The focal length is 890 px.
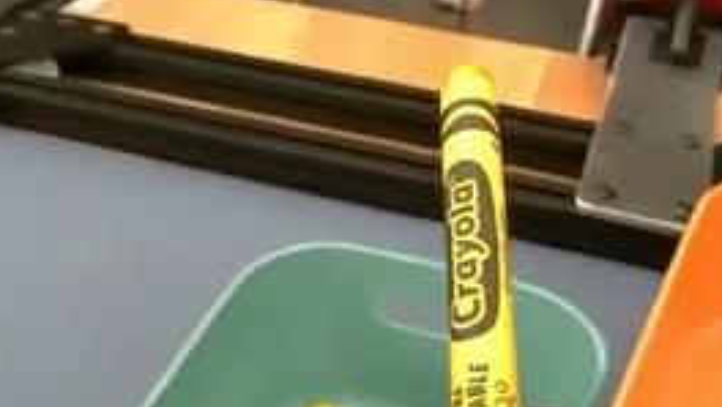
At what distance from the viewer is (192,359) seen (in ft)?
0.727

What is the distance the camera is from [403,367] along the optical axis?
0.889 ft

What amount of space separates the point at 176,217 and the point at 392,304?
13.1 centimetres

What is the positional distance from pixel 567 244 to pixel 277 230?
0.114m

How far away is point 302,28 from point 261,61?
2.67 inches

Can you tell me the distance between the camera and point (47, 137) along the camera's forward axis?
0.404 metres

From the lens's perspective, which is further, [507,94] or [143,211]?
[507,94]

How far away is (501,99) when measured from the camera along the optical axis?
1.437 feet

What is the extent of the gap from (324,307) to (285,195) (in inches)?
4.64

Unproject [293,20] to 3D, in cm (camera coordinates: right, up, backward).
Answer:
(-3.7, 10.0, -50.4)

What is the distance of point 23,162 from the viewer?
1.271ft

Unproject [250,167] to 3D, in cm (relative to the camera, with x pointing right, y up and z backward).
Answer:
(-4.7, 1.4, -38.1)

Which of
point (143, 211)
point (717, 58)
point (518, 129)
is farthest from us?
point (717, 58)

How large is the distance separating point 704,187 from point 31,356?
0.846 ft

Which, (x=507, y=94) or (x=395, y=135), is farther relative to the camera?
(x=507, y=94)

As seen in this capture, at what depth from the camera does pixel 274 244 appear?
0.348m

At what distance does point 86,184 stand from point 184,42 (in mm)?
103

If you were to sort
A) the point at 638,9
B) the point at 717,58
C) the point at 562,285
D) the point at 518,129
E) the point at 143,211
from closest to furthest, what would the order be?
1. the point at 562,285
2. the point at 143,211
3. the point at 518,129
4. the point at 717,58
5. the point at 638,9

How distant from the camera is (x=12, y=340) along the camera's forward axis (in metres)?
0.302

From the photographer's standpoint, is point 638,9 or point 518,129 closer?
point 518,129

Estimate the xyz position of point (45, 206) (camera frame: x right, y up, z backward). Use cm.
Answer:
(-12.8, -0.2, -36.3)

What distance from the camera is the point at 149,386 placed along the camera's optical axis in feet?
0.942

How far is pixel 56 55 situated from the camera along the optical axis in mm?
440
